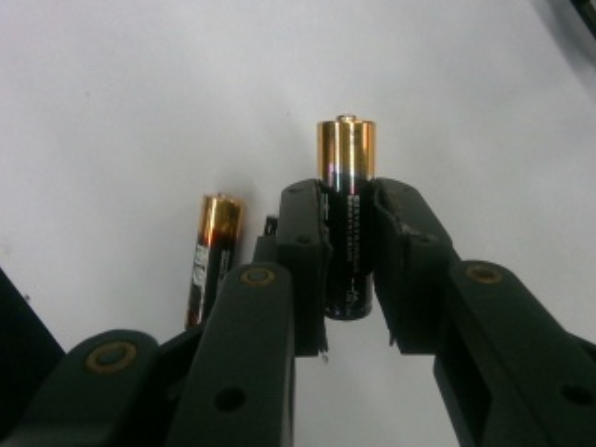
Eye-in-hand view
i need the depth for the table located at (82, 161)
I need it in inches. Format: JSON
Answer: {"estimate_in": 6.0}
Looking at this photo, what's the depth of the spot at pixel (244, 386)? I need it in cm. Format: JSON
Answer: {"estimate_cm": 5.1}
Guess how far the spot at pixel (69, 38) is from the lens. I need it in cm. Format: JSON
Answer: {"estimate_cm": 14.8}
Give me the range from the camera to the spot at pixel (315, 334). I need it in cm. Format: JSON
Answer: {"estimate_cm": 7.9}
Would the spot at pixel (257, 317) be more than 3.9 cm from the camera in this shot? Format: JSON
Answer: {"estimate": true}
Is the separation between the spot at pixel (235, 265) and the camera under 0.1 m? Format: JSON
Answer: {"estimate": false}
